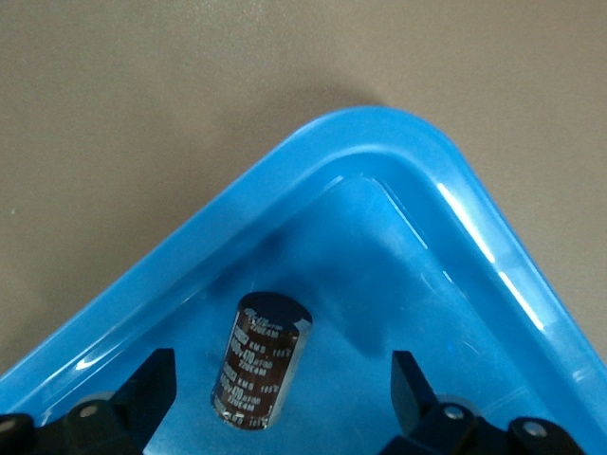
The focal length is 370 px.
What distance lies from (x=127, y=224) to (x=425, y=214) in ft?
0.390

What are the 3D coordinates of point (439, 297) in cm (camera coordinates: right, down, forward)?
(5.6, 2.7, 15.4)

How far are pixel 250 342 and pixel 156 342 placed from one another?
58mm

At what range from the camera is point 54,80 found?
5.47 inches

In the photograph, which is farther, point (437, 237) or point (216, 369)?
point (216, 369)

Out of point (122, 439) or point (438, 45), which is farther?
point (438, 45)

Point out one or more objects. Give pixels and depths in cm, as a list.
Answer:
- dark capacitor (259, 361): 13.1 cm

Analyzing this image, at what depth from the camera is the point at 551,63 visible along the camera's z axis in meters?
0.131

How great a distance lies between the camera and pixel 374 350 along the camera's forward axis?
16.1 centimetres

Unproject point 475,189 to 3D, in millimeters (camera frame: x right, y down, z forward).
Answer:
(51, -13, 111)

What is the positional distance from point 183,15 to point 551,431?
172 millimetres

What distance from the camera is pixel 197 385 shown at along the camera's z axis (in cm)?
16.8

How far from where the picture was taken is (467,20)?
0.128 m

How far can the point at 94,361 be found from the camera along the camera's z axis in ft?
0.492

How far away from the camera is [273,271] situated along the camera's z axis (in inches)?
6.01

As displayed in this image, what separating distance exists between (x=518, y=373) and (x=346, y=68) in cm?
14.7

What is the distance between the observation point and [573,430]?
6.17 inches

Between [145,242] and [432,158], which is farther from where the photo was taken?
[145,242]
